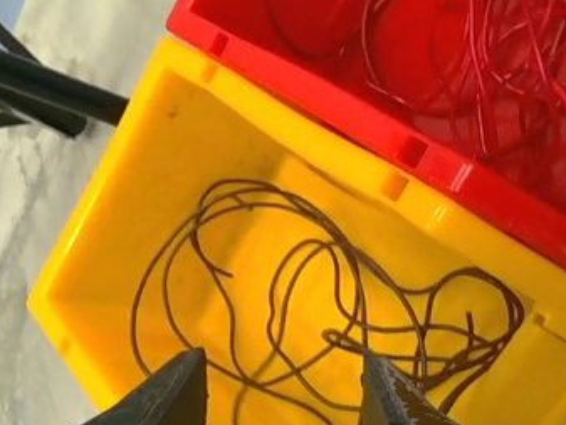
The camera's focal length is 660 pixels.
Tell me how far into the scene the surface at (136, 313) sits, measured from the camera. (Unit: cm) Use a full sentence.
The camera sees the surface at (136, 313) at a depth of 27.2 cm.
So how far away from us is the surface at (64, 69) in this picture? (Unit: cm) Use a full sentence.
The estimated depth of the surface at (64, 69) from the camera is 44.7 cm.
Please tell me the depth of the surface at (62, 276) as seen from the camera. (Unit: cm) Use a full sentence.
Relative to the camera, the surface at (62, 276) sits at a depth of 25.4 cm.
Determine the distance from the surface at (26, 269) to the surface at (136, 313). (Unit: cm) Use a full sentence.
A straight line from the surface at (26, 269) to the surface at (136, 313) would be 18.1 cm long.
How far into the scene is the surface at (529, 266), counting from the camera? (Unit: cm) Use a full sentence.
The surface at (529, 266) has a depth from the camera of 15.4 cm.
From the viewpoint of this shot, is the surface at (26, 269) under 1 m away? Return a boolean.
true
